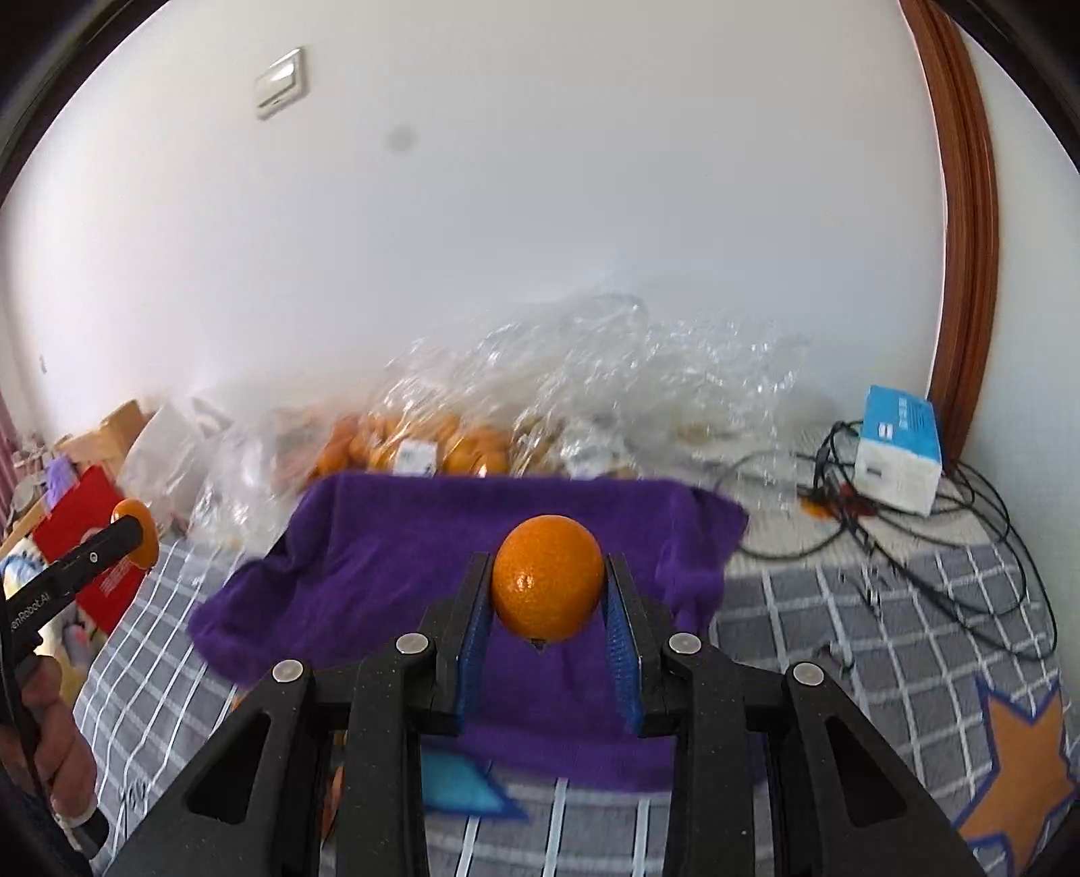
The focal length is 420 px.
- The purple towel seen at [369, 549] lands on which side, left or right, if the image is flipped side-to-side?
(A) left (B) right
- B
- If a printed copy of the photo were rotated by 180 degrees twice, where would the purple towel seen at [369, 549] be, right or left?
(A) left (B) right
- A
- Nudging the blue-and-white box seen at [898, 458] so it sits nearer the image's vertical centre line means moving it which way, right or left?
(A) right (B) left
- B
